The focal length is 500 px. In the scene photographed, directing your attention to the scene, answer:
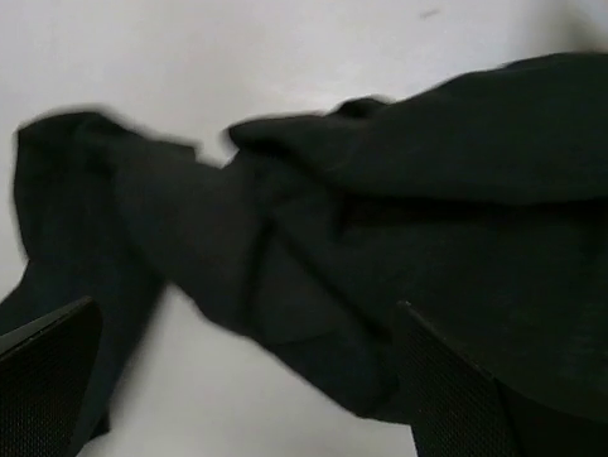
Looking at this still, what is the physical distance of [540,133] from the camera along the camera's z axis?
1.009ft

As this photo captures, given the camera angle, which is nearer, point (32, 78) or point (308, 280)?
point (308, 280)

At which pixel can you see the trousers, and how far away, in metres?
(392,220), 0.359 metres

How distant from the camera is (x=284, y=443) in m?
0.41

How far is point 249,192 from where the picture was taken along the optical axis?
1.226 feet

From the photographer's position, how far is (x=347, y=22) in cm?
40.9

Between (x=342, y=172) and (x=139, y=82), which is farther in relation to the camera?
(x=139, y=82)

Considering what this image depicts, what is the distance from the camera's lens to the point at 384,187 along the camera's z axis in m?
0.32

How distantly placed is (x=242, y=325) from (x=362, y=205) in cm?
12.8

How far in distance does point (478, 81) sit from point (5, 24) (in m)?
0.43

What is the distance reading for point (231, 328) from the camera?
38.7cm

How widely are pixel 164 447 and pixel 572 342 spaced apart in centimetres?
34.3

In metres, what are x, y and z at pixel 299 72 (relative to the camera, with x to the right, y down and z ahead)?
(-0.004, -0.128, 0.414)

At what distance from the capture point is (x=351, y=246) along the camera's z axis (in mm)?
358

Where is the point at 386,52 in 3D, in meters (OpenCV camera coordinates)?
(0.065, -0.139, 0.404)

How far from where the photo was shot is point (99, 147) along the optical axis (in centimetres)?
40.2

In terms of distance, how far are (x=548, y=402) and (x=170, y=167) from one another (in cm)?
34.9

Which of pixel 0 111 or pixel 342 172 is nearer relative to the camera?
pixel 342 172
